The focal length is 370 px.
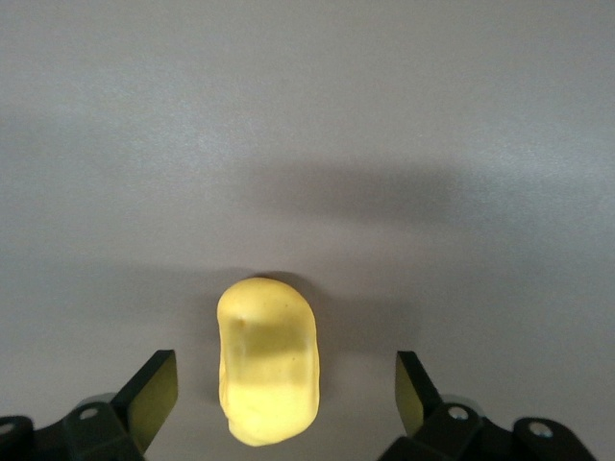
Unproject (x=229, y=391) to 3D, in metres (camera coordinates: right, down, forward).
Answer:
(-0.039, 0.075, 0.176)

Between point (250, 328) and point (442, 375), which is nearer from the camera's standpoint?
point (250, 328)

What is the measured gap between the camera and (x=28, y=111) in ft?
0.636

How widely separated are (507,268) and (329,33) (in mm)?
163

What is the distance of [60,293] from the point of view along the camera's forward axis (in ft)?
0.691

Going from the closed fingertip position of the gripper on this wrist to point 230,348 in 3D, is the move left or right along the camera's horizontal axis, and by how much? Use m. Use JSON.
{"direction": "left", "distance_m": 0.027}

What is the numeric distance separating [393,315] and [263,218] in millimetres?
93

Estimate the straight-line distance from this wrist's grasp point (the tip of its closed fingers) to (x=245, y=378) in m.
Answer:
0.021

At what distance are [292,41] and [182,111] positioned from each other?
0.224 feet

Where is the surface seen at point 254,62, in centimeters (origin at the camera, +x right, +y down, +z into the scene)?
(-2.9, -8.9, 19.3)

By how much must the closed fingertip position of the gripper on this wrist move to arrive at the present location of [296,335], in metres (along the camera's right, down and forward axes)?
(0.004, -0.015, 0.010)

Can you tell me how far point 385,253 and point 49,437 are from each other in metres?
0.164

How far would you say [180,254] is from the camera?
20.8cm

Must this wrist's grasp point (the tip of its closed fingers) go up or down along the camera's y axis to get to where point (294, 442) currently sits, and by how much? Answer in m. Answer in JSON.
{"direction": "down", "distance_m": 0.066}

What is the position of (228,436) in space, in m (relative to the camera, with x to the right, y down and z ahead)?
(-0.050, 0.124, 0.227)

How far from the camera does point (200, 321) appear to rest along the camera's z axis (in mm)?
215

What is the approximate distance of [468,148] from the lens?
202 millimetres

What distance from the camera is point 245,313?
171 mm

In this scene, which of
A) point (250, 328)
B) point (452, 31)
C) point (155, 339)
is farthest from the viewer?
point (155, 339)

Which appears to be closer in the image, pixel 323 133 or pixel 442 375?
pixel 323 133

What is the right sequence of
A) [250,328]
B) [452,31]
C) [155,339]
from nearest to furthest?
[250,328]
[452,31]
[155,339]

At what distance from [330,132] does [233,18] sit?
0.247 feet

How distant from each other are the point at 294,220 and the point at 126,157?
9.7 cm

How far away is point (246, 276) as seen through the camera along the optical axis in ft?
0.693

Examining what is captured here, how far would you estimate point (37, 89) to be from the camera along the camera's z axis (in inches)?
7.57

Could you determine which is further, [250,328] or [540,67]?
[540,67]

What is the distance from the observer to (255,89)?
0.195 meters
